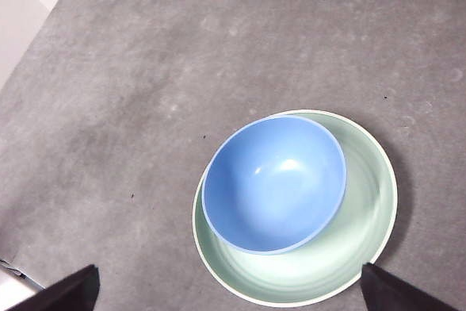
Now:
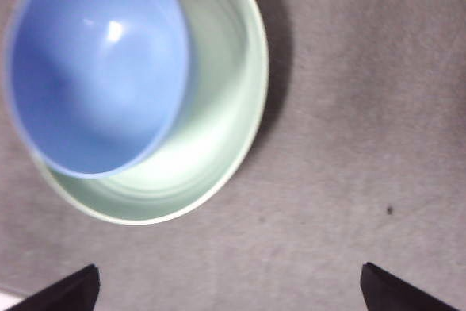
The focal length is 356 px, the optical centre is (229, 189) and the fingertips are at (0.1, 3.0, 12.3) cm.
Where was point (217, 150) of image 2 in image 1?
[338, 266]
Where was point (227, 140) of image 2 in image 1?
[348, 260]
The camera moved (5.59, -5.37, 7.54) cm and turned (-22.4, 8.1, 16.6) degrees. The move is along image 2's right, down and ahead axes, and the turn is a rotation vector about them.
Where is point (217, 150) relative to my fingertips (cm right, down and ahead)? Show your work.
Same point in image 1: (338, 266)
Lens distortion: small
Without the rotation = (338, 266) rotated by (22.4, -8.1, -16.6) degrees = (282, 100)
Parallax in x = 282 - 217 = 65 px
Pixels from centre = 282 - 229 = 53 px
Depth = (focal length × move right - pixels from centre × move ahead) / parallax = (356 × 5.59 - 53 × 7.54) / 65 = (1990.04 - 399.62) / 65 = 1590.42 / 65 = 24.5 cm
Right of the camera = (x - centre x) × depth / focal length = (217 - 229) × 24.5 / 356 = -0.8 cm
Down from the camera = (y - centre y) × depth / focal length = (150 - 189) × 24.5 / 356 = -2.7 cm
Offset = (right, down, depth) - fingertips = (-0.8, -2.7, 24.5) - (0.1, 3.0, 12.3) = (-0.9, -5.7, 12.2) cm
Would closing now pinch that exact spot? no
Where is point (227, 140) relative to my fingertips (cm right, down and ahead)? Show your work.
Same point in image 1: (348, 260)
Lens distortion: small
Without the rotation = (348, 260) rotated by (22.4, -8.1, -16.6) degrees = (291, 91)
Parallax in x = 291 - 227 = 64 px
Pixels from centre = 291 - 229 = 62 px
Depth = (focal length × move right - pixels from centre × move ahead) / parallax = (356 × 5.59 - 62 × 7.54) / 64 = (1990.04 - 467.48) / 64 = 1522.56 / 64 = 23.8 cm
Right of the camera = (x - centre x) × depth / focal length = (227 - 229) × 23.8 / 356 = -0.1 cm
Down from the camera = (y - centre y) × depth / focal length = (140 - 189) × 23.8 / 356 = -3.3 cm
Offset = (right, down, depth) - fingertips = (-0.1, -3.3, 23.8) - (0.1, 3.0, 12.3) = (-0.2, -6.3, 11.5) cm
Would closing now pinch that exact spot? no
